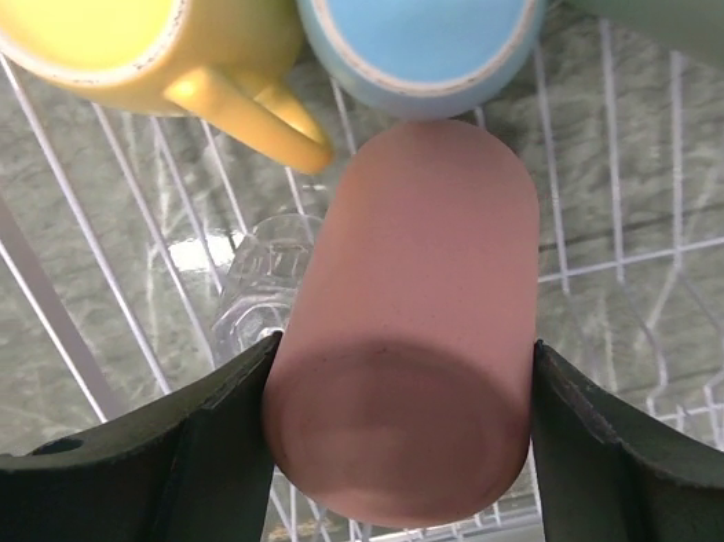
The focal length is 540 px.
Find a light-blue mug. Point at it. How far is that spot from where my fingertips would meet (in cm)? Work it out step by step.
Where the fingertips would meet: pixel (411, 353), depth ≈ 14.9 cm
Light-blue mug: pixel (421, 35), depth ≈ 13.3 cm
Ahead = object depth - fingertip depth = 13.3 - 14.9 = -1.6 cm
Right of the fingertips ≈ 0.3 cm
Down from the fingertips ≈ -8.1 cm
Straight-line distance = √(ahead² + right² + down²) = √((-1.6)² + 0.3² + (-8.1)²) = 8.3 cm
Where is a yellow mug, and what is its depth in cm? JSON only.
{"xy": [152, 35], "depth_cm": 13.0}
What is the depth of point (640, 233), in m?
0.299
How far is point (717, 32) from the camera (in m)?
0.124
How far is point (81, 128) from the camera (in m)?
0.250
